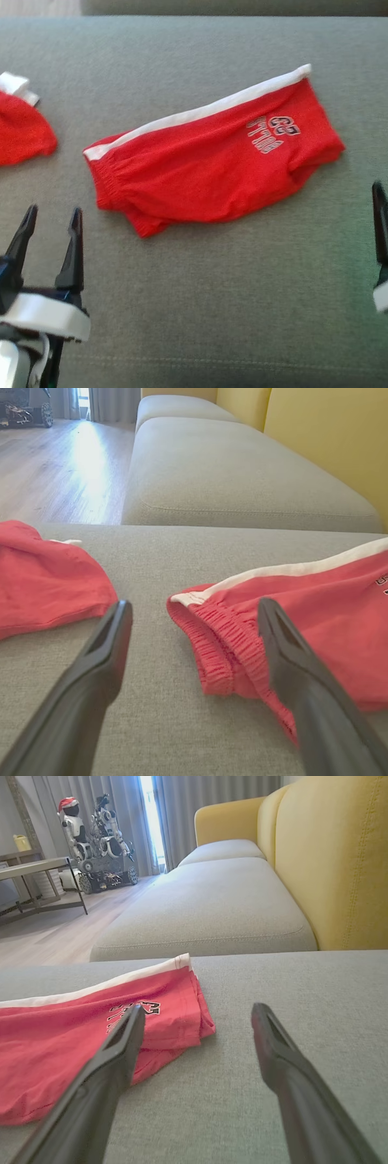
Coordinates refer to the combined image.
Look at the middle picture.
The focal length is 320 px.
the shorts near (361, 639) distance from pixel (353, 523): 52.5 centimeters
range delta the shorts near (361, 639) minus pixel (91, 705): 15.8 centimeters
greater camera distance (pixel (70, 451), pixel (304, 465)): pixel (70, 451)
